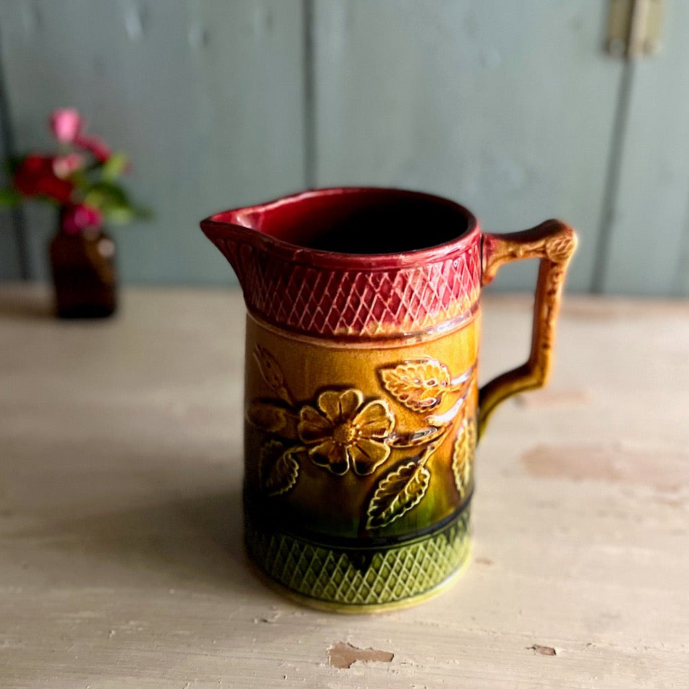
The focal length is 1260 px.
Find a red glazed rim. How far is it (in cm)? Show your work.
Pixel: (337, 257)
Edge pixels: (200, 224), (477, 239)
Apparent span = √((477 - 200)² + (239 - 224)²) = 277 px
Physical span ≈ 12.1 cm
Depth = focal length · physical span / apparent span = 1260 · 12.1 / 277 = 55.0 cm
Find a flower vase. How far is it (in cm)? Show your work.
Pixel: (84, 274)
Edge pixels: (80, 231), (87, 317)
Apparent span = √((87 - 80)² + (317 - 231)²) = 86 px
Physical span ≈ 6.2 cm
Depth = focal length · physical span / apparent span = 1260 · 6.2 / 86 = 90.8 cm
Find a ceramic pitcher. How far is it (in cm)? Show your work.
Pixel: (370, 384)
Edge pixels: (342, 608), (394, 191)
Apparent span = √((394 - 342)² + (608 - 191)²) = 420 px
Physical span ≈ 19.1 cm
Depth = focal length · physical span / apparent span = 1260 · 19.1 / 420 = 57.3 cm
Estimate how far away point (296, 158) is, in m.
0.945
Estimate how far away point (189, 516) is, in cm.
66.5
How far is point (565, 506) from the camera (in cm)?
68.0
